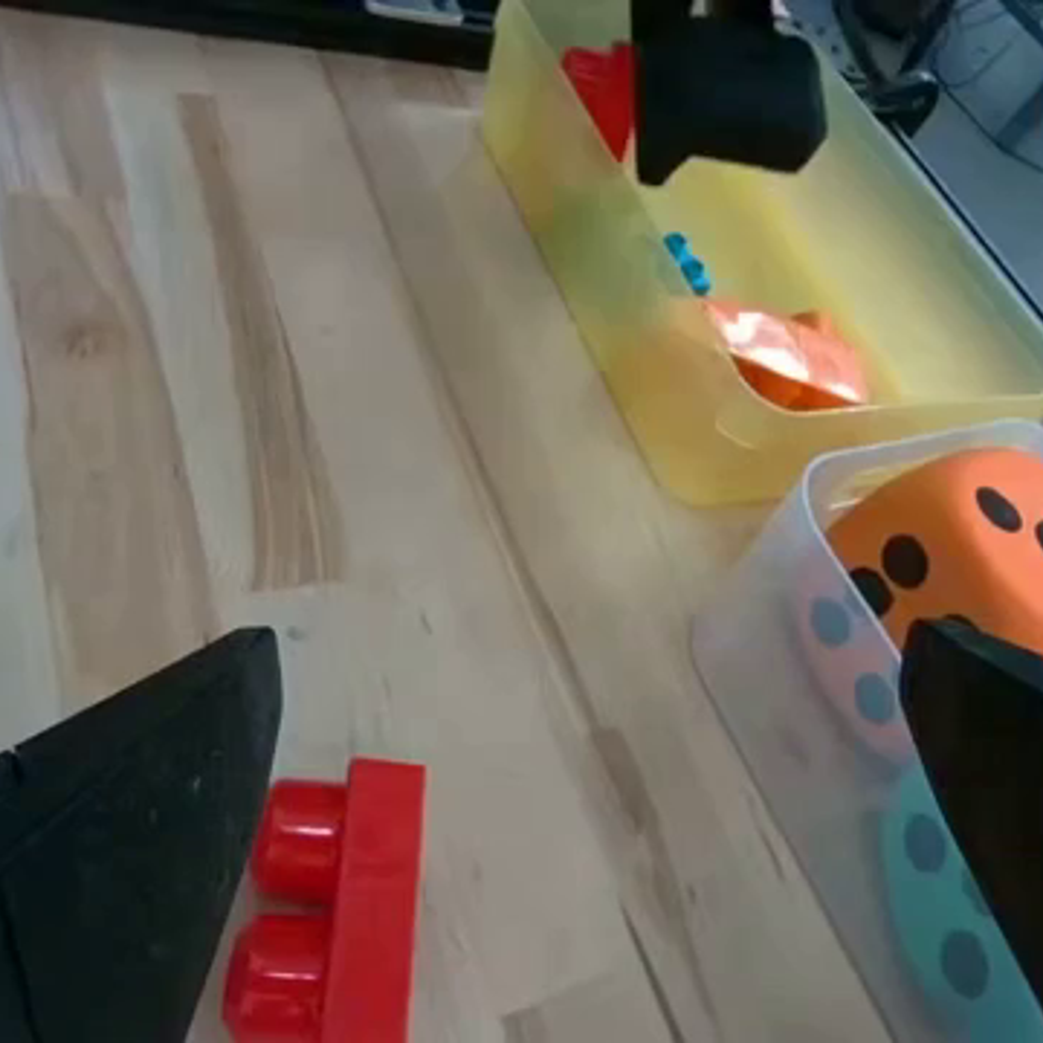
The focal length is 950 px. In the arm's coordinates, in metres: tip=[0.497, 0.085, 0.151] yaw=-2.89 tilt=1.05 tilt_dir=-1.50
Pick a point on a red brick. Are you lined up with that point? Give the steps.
Red brick: at (328, 899)
Where the gripper would land if lowered straight down: (404, 942)
Error right in the image ≈ -0.016 m
Error up in the image ≈ 0.010 m
Image right, in the arm's axes = (cos(yaw), sin(yaw)) = (cos(-2.89), sin(-2.89)) = (-0.969, -0.249)
Image up, in the arm's axes = (-sin(yaw), cos(yaw)) = (0.249, -0.969)
Move = error right × image right + error up × image up = -0.016 × (-0.969, -0.249) + 0.010 × (0.249, -0.969) = (0.018, -0.006) m
New position = tip + move = (0.497, 0.085) + (0.018, -0.006) = (0.515, 0.079) m
Distance to move = √(0.018² + (-0.006)²) = 0.019 m
Lined up (within 0.02 m)? 0.019 < 0.02, so yes
